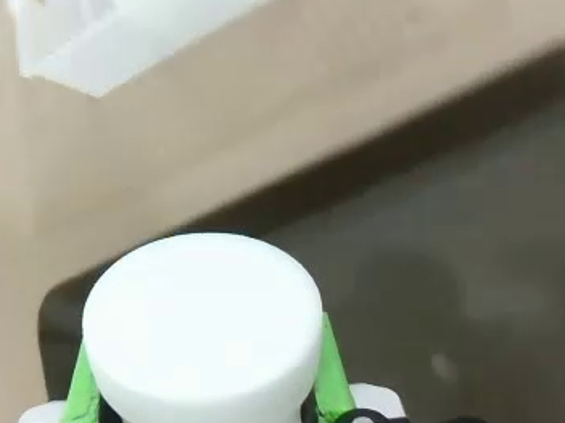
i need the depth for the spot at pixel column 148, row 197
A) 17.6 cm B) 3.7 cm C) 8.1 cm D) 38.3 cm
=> D
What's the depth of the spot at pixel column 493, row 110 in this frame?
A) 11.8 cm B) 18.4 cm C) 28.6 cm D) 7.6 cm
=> C
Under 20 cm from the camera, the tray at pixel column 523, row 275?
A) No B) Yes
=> A
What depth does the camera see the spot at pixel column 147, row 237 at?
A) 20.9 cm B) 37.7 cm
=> B
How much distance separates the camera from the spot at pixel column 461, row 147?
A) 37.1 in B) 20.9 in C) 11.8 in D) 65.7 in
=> C
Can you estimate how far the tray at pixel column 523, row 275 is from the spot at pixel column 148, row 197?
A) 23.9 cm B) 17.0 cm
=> A
